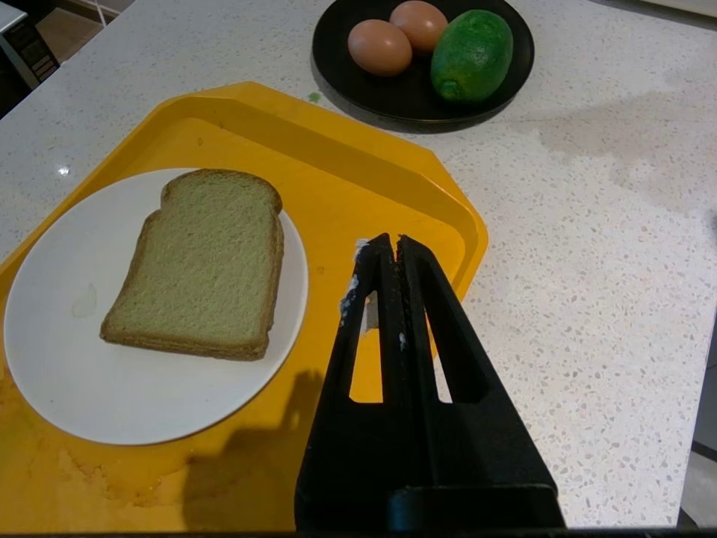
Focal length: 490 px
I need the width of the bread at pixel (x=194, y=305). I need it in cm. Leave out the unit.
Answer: 10.4
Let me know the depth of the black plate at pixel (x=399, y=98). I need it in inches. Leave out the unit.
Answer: 16.8
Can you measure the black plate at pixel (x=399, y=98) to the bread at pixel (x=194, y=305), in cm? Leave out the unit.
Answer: 25.4
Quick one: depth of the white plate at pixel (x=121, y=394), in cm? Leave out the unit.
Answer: 30.6
